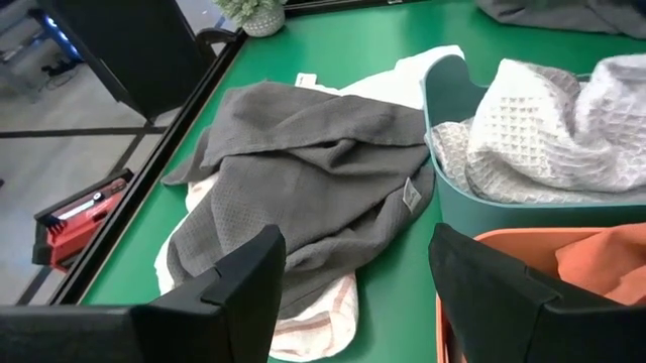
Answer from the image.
Q: How much distance separates the camera from pixel column 86, row 206? (in metres) Round it.
A: 1.16
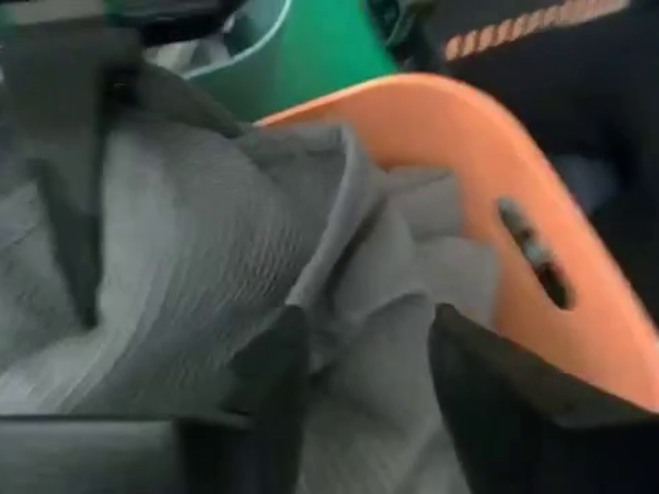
Q: How much distance separates the camera from pixel column 198, row 146? (in metres) Round it.
A: 0.13
